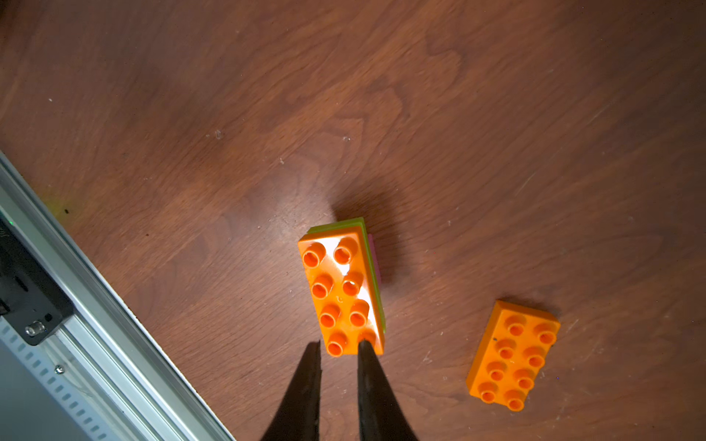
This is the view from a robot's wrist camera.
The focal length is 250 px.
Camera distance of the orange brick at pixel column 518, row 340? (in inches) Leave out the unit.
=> 5.9
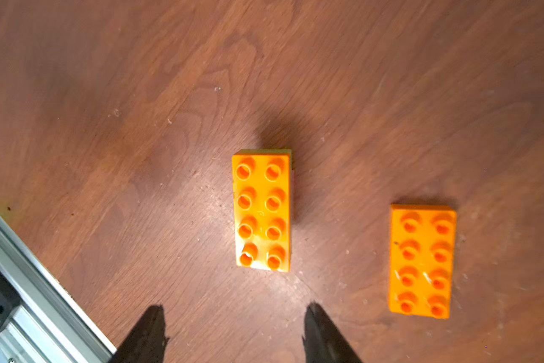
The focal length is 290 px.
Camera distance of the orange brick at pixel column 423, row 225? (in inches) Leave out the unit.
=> 6.5
